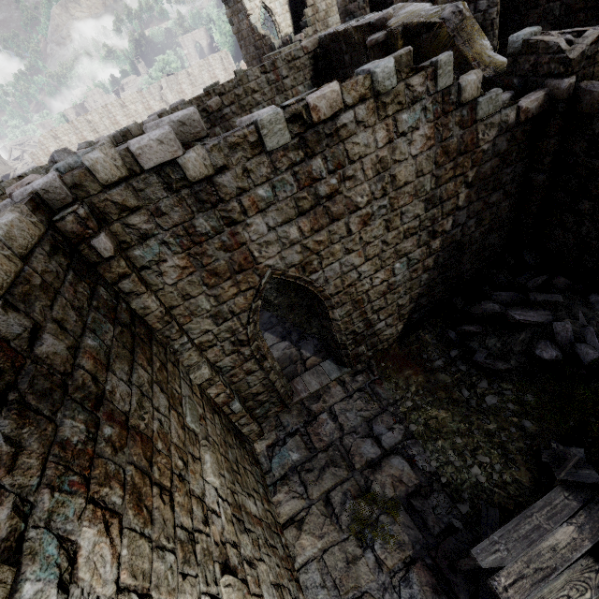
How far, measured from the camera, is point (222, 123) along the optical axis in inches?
486

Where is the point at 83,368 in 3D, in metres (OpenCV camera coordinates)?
(-2.19, 0.70, 3.04)

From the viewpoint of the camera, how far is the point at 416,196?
20.1 feet

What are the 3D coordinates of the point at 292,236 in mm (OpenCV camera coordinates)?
(-129, -1162, 5508)

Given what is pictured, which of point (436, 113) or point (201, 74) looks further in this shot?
point (201, 74)

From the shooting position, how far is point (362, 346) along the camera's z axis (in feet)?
27.0

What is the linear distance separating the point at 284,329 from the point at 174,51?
96591 millimetres

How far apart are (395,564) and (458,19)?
11.9m

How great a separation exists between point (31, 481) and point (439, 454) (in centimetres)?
683

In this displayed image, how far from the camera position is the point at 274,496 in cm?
682

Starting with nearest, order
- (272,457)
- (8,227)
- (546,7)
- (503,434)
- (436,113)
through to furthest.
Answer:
(8,227), (436,113), (503,434), (272,457), (546,7)

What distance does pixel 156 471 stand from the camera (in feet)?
11.0

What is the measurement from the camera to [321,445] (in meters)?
7.30

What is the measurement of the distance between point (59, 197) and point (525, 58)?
28.4 ft

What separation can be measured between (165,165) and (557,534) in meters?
8.17

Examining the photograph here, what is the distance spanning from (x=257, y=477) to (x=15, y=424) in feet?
18.4

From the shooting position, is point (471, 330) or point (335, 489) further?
point (471, 330)

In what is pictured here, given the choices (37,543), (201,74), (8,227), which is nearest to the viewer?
(37,543)

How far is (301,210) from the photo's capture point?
534 centimetres

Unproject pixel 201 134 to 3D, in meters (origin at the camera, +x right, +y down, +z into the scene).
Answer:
(-1.49, -2.51, 4.55)

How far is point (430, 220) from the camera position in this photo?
6.65m

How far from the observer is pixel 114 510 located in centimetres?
254

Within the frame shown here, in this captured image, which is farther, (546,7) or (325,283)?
(546,7)
